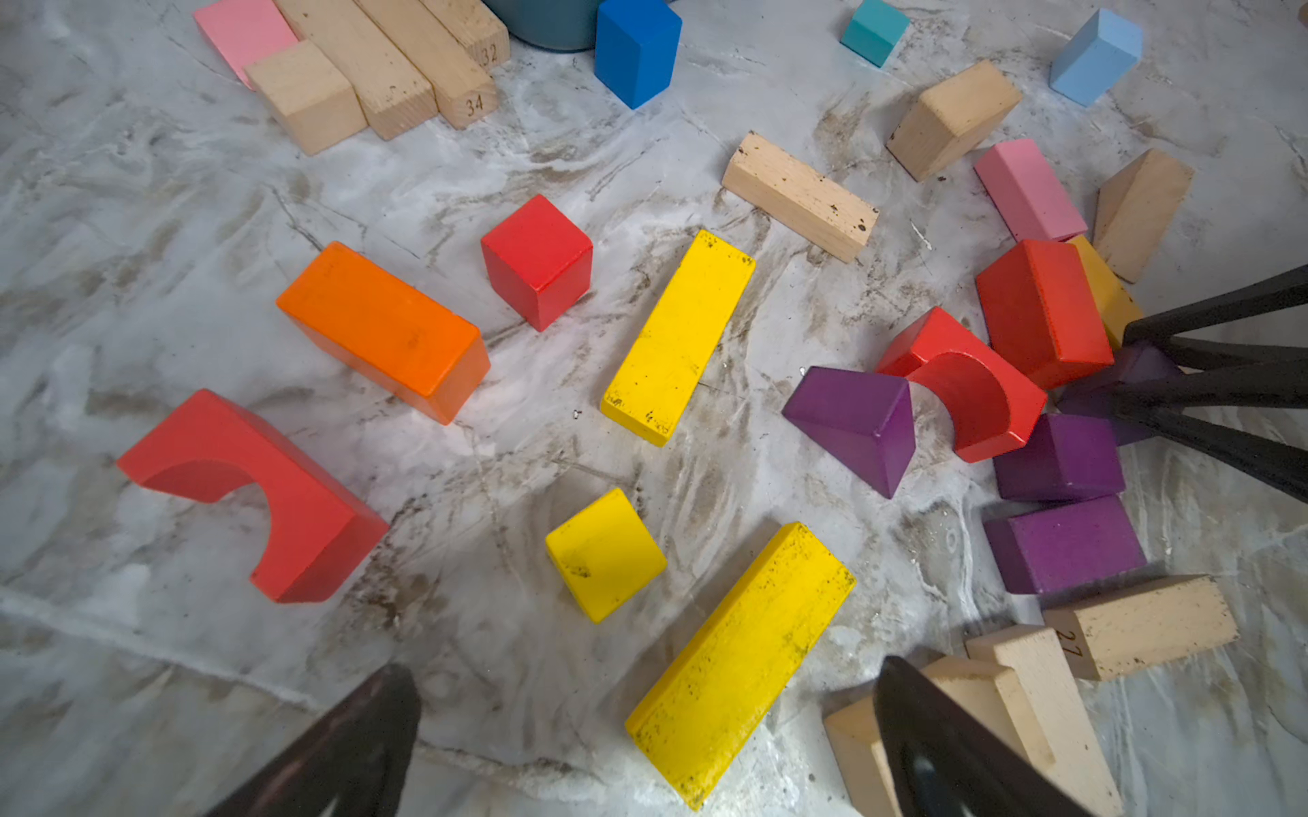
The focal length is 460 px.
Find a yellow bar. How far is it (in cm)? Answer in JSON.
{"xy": [692, 724], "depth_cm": 14.1}
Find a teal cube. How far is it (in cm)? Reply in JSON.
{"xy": [874, 43], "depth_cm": 26.4}
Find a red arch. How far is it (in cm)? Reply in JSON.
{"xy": [211, 449], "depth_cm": 12.8}
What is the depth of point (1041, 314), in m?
0.202
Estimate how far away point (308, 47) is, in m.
0.184
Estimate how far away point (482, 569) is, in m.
0.157
